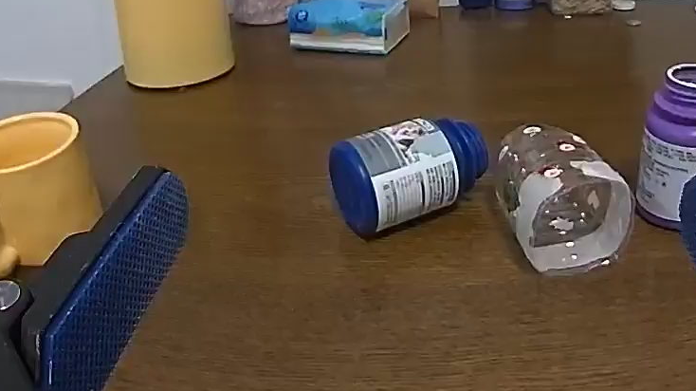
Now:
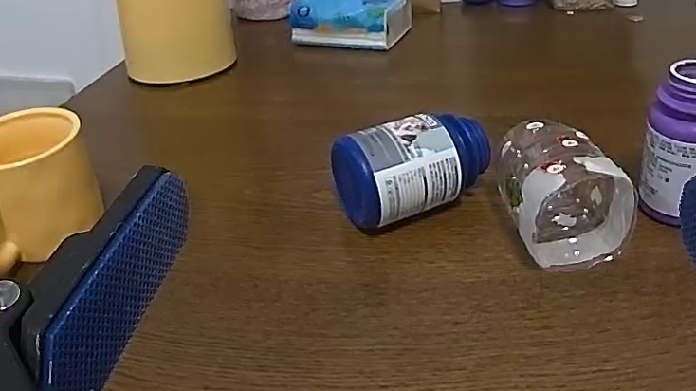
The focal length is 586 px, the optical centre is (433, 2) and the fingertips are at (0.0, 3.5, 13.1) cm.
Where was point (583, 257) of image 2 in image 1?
[580, 260]
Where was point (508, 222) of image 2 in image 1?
[506, 226]
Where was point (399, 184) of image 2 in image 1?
[397, 189]
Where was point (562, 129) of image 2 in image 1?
[559, 134]
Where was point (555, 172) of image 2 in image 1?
[552, 176]
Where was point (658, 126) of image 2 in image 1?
[655, 130]
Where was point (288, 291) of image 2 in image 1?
[287, 297]
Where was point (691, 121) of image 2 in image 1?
[688, 124]
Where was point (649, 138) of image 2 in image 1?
[646, 142]
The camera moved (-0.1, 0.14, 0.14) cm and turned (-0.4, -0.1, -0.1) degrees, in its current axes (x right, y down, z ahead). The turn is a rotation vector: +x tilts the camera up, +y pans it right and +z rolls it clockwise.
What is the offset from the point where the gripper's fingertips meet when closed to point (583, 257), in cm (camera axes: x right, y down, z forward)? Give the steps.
In image 1: (580, 260)
Lens distortion: too large to triangulate
Estimated depth ≈ 30.7 cm
Right of the camera ≈ 8.7 cm
Down from the camera ≈ 14.7 cm
Offset = (right, down, depth) - fingertips = (8.7, 14.7, 30.7) - (0.0, 3.5, 13.1) = (8.7, 11.2, 17.6) cm
Between the fingers? no
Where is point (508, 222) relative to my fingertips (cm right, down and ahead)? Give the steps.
In image 1: (506, 226)
Lens distortion: small
With the camera's turn undone = (506, 226) rotated by (0.4, 0.1, 0.1) degrees = (506, 221)
Disparity in x = 506 - 508 = -2 px, too small to triangulate
Estimated depth ≈ 35.8 cm
Right of the camera ≈ 4.9 cm
Down from the camera ≈ 14.2 cm
Offset = (right, down, depth) - fingertips = (4.9, 14.2, 35.8) - (0.0, 3.5, 13.1) = (4.9, 10.7, 22.7) cm
Between the fingers? no
